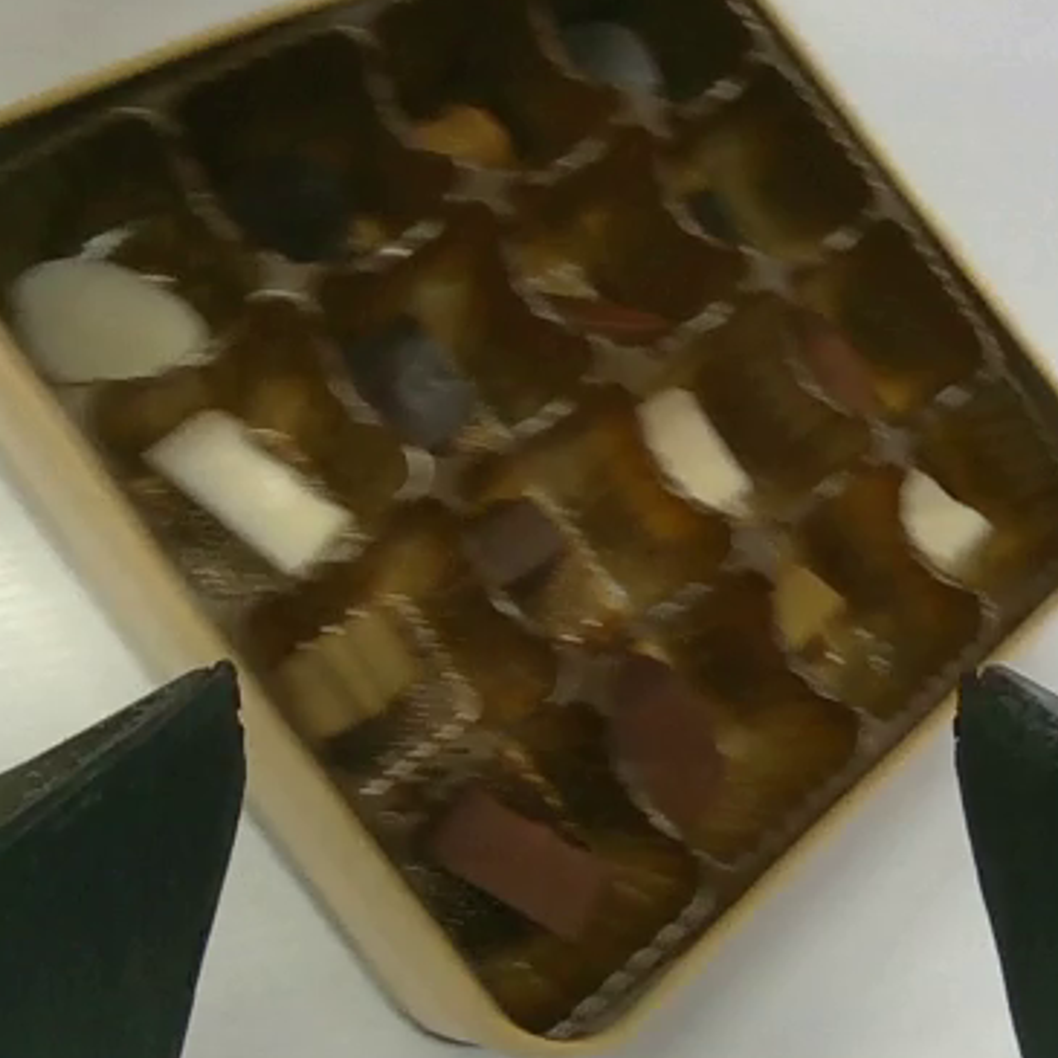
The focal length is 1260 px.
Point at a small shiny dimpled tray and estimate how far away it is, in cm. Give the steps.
Position in the image: (517, 413)
Edge pixels: (223, 34), (824, 822)
Size in the image = √((824 - 223)² + (822 - 34)²) = 991 px
True size ≈ 17.7 cm
Distance from the camera = focal length · true size / size in the image = 1260 · 17.7 / 991 = 22.5 cm
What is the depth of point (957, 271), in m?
0.272
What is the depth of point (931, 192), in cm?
35.6
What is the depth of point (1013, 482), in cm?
27.9
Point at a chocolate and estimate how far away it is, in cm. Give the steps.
Position in the image: (500, 850)
Edge pixels: (442, 815), (596, 908)
Size in the image = √((596 - 442)² + (908 - 815)²) = 180 px
True size ≈ 3.2 cm
Distance from the camera = focal length · true size / size in the image = 1260 · 3.2 / 180 = 22.4 cm
